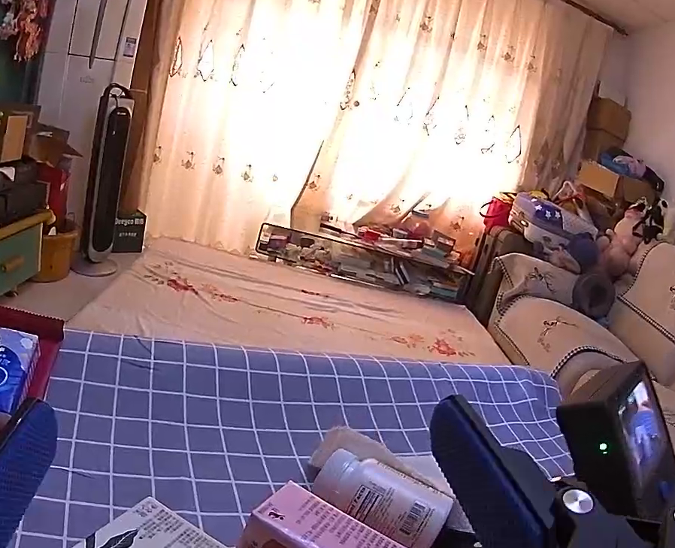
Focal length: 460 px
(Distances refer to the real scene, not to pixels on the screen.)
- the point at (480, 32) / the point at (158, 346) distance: 291 cm
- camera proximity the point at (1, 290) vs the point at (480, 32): The point at (1, 290)
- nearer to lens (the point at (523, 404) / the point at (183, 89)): The point at (523, 404)
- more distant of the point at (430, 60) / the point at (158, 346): The point at (430, 60)
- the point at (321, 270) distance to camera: 259 cm
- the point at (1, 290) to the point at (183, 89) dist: 163 cm
